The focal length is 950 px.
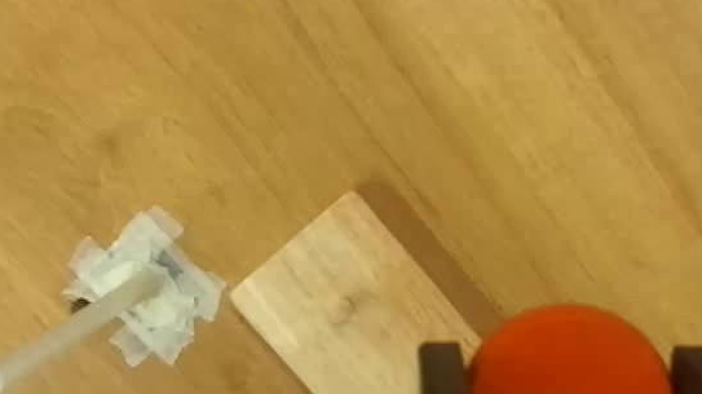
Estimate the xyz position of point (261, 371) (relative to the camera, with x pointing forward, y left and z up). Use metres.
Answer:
(0.318, 0.030, -0.059)

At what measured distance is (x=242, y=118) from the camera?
310 millimetres

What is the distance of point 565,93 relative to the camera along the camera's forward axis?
0.301 m

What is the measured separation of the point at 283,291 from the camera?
0.303m

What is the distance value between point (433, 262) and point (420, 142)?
0.039 meters

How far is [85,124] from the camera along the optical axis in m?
0.315

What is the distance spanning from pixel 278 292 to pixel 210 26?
0.087 meters

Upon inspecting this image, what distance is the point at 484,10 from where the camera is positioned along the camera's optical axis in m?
0.301

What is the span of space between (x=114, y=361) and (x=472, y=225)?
5.09 inches

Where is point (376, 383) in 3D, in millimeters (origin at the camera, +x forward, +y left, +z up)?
(304, -8, -61)

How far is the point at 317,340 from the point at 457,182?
68 millimetres

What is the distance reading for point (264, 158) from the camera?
1.020 ft

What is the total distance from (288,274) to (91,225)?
0.069 m

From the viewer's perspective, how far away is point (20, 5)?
313 millimetres

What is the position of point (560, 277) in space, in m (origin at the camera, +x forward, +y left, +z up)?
(0.307, -0.069, -0.026)

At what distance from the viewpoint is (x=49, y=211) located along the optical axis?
318 millimetres

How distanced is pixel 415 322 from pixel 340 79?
8.1 cm

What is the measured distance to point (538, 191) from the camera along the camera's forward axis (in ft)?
0.999
